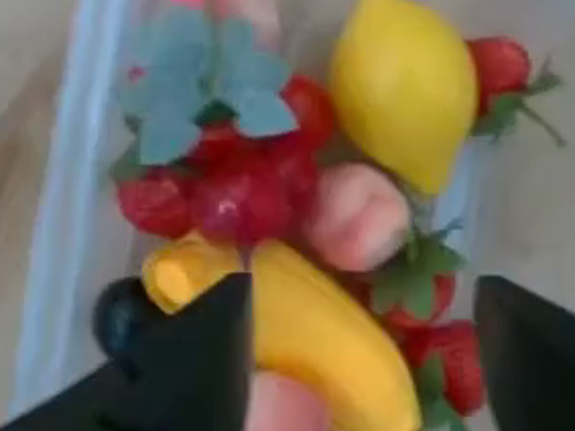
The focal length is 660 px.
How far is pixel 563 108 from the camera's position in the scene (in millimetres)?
256

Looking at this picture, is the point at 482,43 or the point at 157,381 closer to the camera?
the point at 157,381

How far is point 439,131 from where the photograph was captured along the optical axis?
0.194 m

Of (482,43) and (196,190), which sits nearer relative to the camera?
(196,190)

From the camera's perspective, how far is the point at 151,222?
176 mm

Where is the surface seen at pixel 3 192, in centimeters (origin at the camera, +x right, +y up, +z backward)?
(-8.2, 0.7, -19.3)

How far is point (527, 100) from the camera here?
249 millimetres

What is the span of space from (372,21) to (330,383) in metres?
0.104

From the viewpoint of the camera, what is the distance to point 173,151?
0.161m

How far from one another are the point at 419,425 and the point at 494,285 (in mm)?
106

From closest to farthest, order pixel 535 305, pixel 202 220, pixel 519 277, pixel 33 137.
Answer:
pixel 535 305, pixel 202 220, pixel 33 137, pixel 519 277

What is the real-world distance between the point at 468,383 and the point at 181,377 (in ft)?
0.503

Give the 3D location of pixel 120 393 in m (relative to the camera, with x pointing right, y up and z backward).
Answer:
(-0.017, -0.018, -0.067)

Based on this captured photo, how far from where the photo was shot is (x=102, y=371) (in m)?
0.073

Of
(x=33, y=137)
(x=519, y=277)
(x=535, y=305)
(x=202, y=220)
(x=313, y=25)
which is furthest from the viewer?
(x=519, y=277)

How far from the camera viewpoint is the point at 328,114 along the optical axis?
198 mm

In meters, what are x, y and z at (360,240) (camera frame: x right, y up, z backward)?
(0.021, -0.007, -0.188)

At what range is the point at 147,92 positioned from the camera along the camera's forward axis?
0.510 ft

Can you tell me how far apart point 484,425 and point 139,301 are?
15.5cm

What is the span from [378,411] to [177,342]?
12.0 cm

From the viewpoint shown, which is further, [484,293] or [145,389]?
[484,293]

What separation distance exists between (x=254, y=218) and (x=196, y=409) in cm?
10.3

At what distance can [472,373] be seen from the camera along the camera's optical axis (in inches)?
8.03
